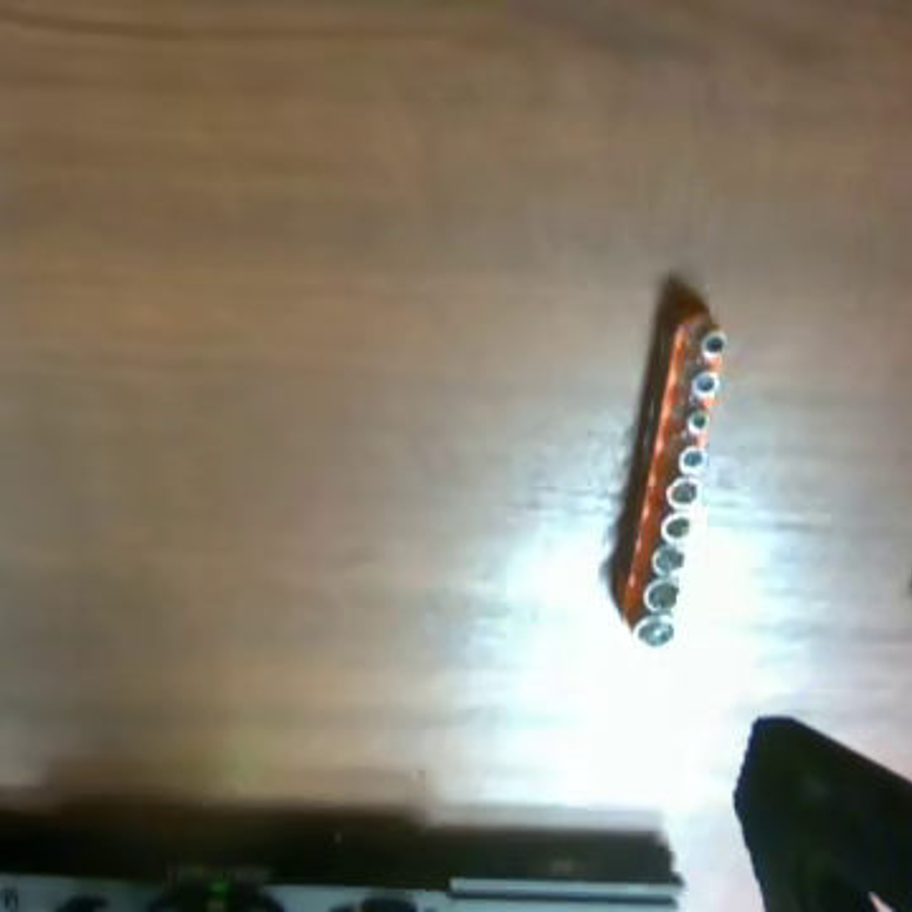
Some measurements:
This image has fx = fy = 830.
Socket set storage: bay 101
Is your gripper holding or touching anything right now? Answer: No, the gripper doesn't appear to be holding or touching any object.
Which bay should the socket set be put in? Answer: The socket set should go in bay 101.
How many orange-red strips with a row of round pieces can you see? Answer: There is one orange-red strip.
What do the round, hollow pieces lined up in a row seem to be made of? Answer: Shiny metal
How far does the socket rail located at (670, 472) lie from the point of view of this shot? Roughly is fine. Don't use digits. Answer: Twenty-eight centimetres
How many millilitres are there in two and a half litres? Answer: There are 2,500 millilitres in two and a half litres.
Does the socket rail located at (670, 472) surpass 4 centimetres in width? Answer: No
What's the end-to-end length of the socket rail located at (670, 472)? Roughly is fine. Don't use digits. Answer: Twelve centimetres
